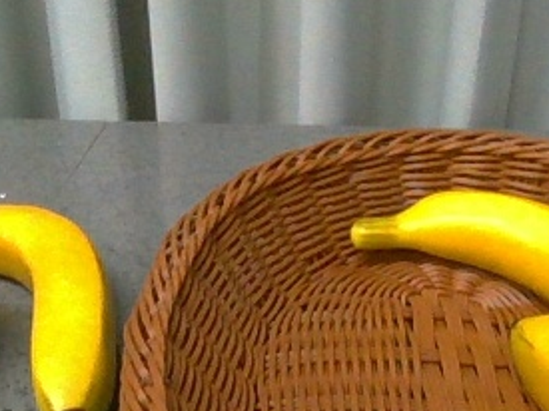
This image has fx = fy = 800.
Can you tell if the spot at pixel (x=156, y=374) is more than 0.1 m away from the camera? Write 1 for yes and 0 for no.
1
